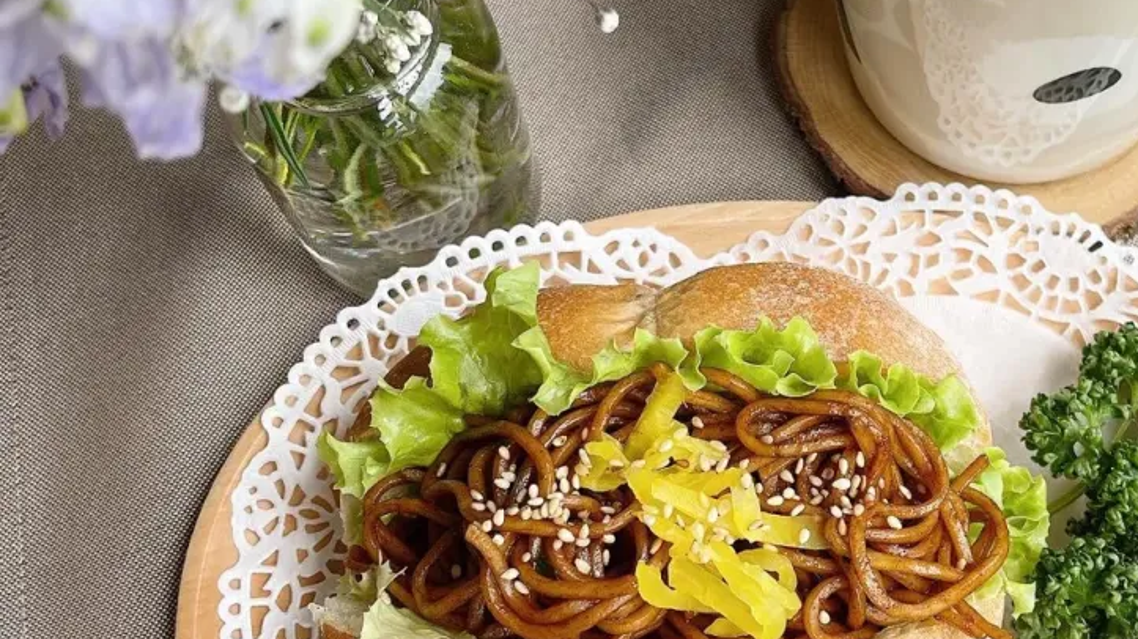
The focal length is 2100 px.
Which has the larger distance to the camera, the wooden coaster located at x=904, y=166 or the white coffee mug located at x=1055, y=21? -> the wooden coaster
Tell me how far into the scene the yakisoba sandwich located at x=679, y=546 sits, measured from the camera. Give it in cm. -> ~36.3 cm
